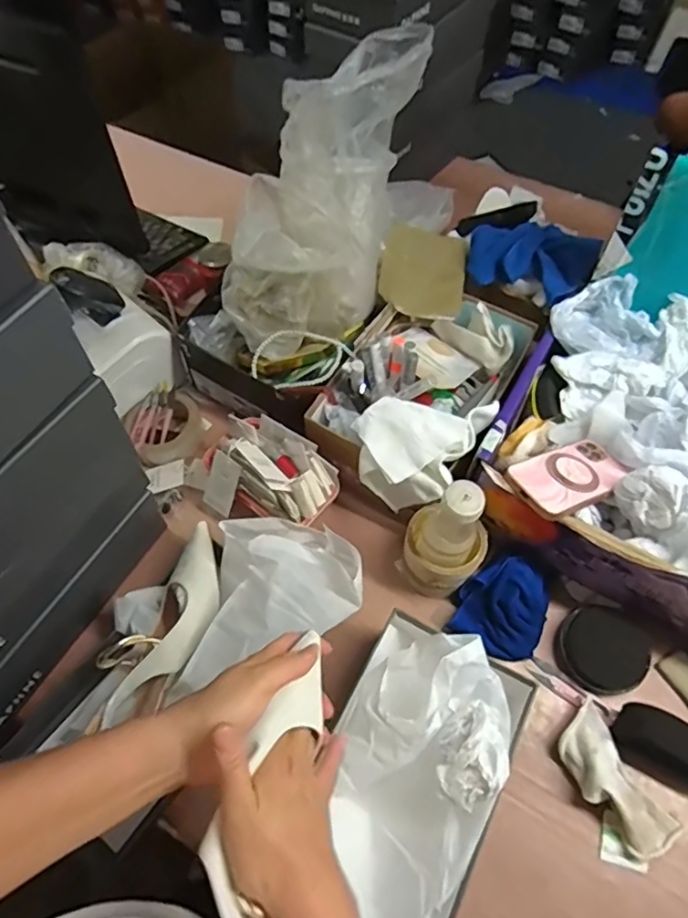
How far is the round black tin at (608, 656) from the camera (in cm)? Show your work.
Edge pixels: (553, 649), (652, 649)
True span: about 10.9 cm
Span in pixels = 652 - 553 = 99 px
Focal length: about 570 px
Depth = focal length * true span / span in pixels = 570 * 10.9 / 99 = 62.8 cm
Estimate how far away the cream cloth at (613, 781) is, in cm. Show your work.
Edge pixels: (569, 723), (662, 855)
True span: about 16.1 cm
Span in pixels = sqrt((662 - 569)^2 + (855 - 723)^2) = 161 px
Depth = focal length * true span / span in pixels = 570 * 16.1 / 161 = 57.0 cm
